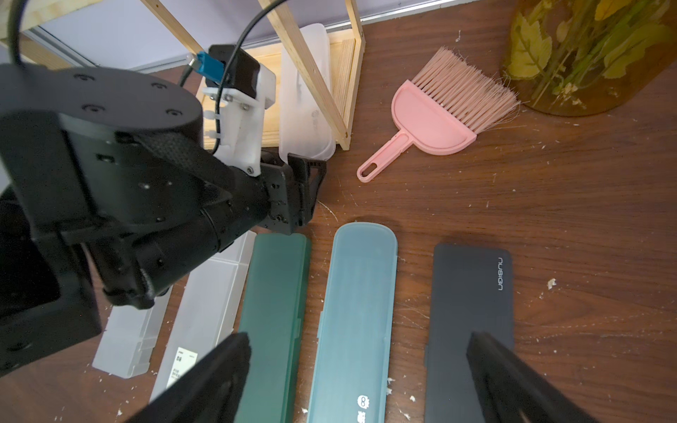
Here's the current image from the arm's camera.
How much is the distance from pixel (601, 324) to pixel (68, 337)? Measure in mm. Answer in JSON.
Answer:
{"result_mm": 379}
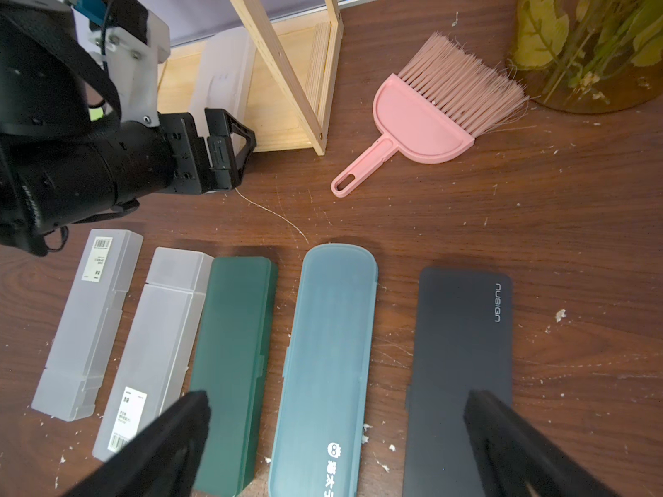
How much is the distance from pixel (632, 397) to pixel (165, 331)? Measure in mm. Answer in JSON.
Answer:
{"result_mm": 408}
